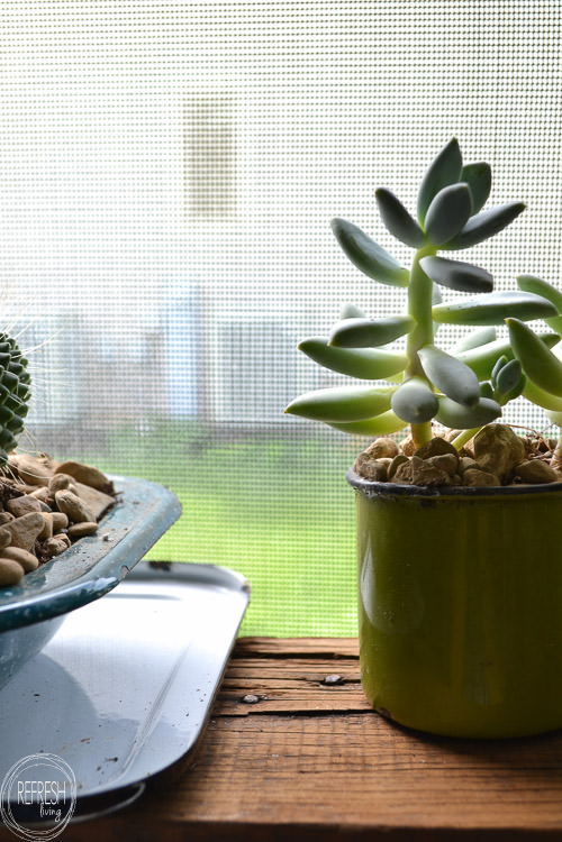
The z-distance from the camera to the succulent stem at 419,331 is 38.2cm.
The distance between the lens and the thick succulent leaf at 495,309 is 36.6cm.
The surface at 500,506 appears at a camera distance of 36.8cm.
The surface at 309,556 sits 52.8cm from the camera.
The depth of the light brown pebble at 498,450 is 38.2cm.
The segment joining the thick succulent leaf at 495,309 and the succulent stem at 419,331 has a length of 2.9cm.
The distance of the light brown pebble at 498,450 from the surface at 500,506 is about 2.3cm.
